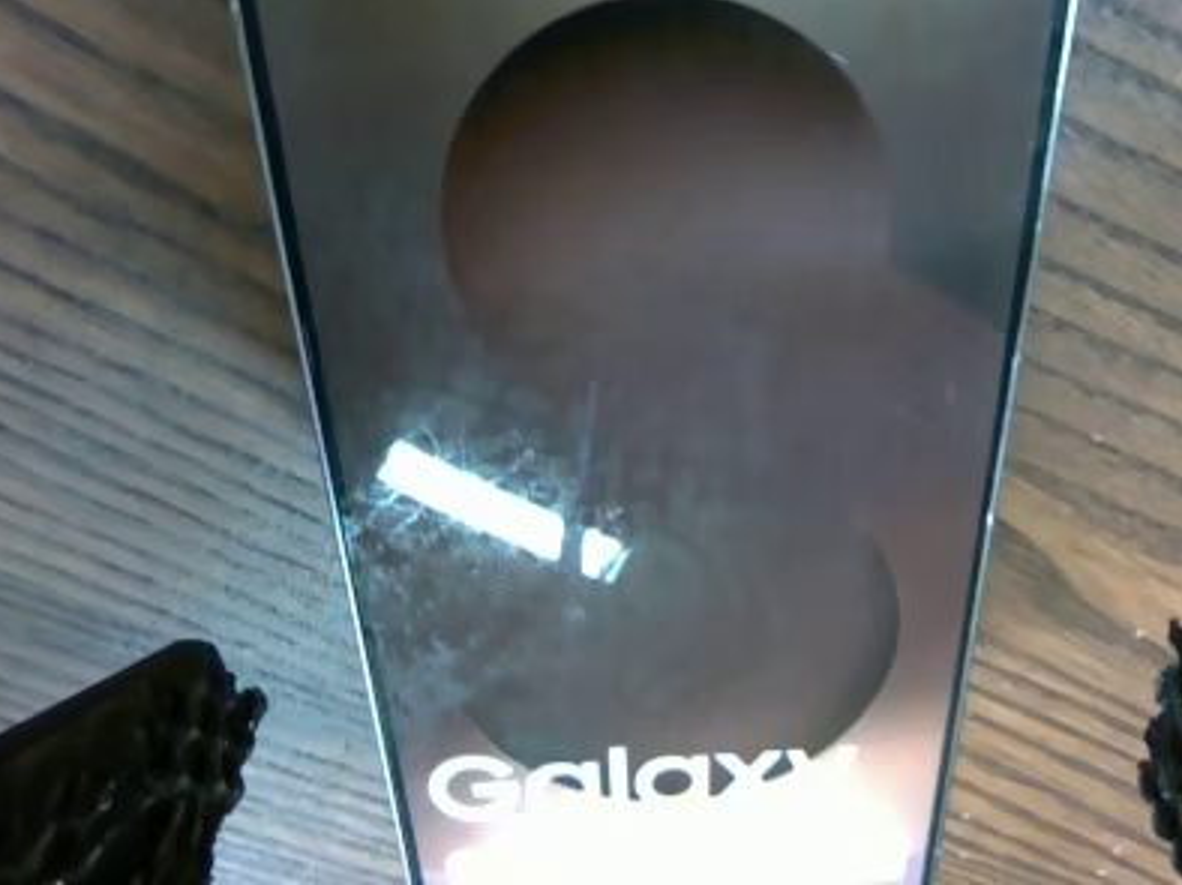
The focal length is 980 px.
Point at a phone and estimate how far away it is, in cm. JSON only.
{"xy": [655, 40], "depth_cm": 9.4}
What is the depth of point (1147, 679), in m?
0.149
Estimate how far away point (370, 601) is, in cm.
12.1
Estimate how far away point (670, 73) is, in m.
0.095
